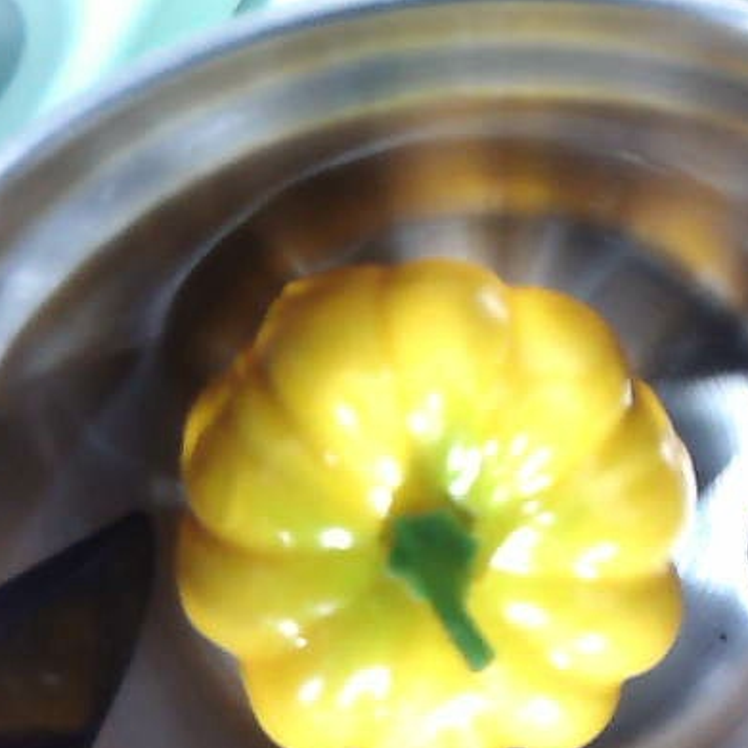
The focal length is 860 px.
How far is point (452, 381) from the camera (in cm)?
11.0
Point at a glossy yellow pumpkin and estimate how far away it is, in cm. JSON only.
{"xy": [433, 618], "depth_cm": 11.5}
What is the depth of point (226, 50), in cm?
8.4
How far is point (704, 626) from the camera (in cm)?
17.1
